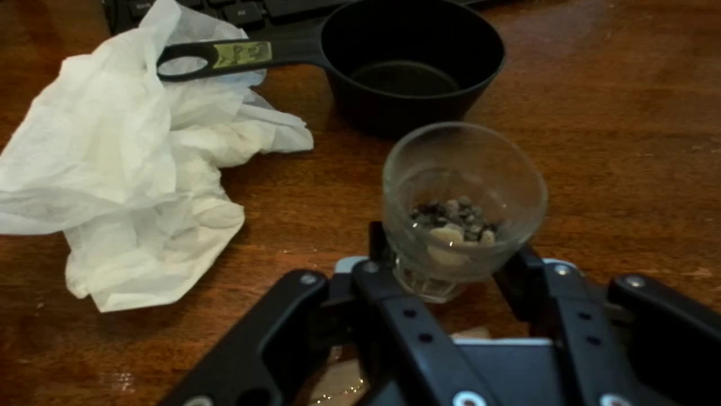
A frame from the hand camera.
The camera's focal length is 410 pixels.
Query: Determine whether the table near (619, 170) is positioned at a distance of less than 30 cm from the camera.
Result: yes
Query: So is point (125, 285) further from the camera than 30 cm, would you say?
Result: no
Query: Depth to the black measuring cup near (405, 115), please. (in centimetres) Leave out the unit.
Result: 19.2
